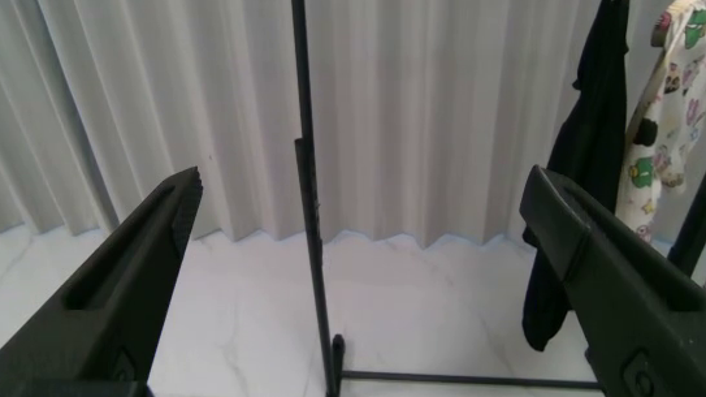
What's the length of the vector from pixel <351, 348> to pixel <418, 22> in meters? ~1.02m
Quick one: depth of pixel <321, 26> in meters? ~1.35m
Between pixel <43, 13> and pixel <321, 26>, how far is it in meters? ~0.90m
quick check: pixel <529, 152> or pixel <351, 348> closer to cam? pixel <351, 348>
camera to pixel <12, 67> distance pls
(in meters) ~1.40m
